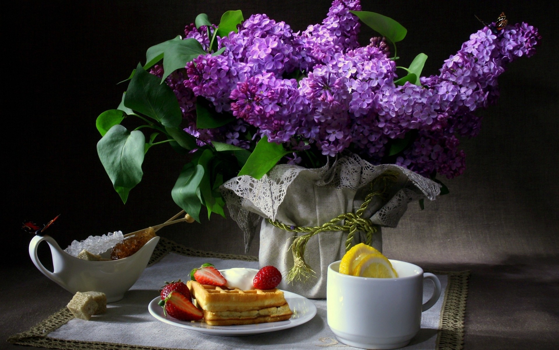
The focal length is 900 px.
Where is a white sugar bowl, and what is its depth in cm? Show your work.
Pixel: (93, 270)
Edge pixels: (33, 262), (141, 274)
Size in pixels = √((141 - 33)² + (274 - 262)²) = 109 px
Actual size ≈ 12.7 cm
Depth = focal length · actual size / size in pixels = 900 · 12.7 / 109 = 104.9 cm
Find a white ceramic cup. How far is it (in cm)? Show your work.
Pixel: (378, 306)
Edge pixels: (327, 315), (439, 295)
Size in pixels = √((439 - 327)² + (315 - 295)²) = 114 px
Actual size ≈ 11.3 cm
Depth = focal length · actual size / size in pixels = 900 · 11.3 / 114 = 89.2 cm
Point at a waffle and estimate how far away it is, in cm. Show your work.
Pixel: (233, 298)
Edge pixels: (191, 294), (285, 302)
Size in pixels = √((285 - 191)² + (302 - 294)²) = 94 px
Actual size ≈ 10.0 cm
Depth = focal length · actual size / size in pixels = 900 · 10.0 / 94 = 95.7 cm
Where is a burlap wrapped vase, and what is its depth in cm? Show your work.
Pixel: (320, 213)
Edge pixels: (244, 233), (438, 185)
Size in pixels = √((438 - 244)² + (233 - 185)²) = 200 px
Actual size ≈ 23.1 cm
Depth = focal length · actual size / size in pixels = 900 · 23.1 / 200 = 104.0 cm
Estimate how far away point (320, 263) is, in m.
1.065
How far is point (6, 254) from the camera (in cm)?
137.8
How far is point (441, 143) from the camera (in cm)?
104.9
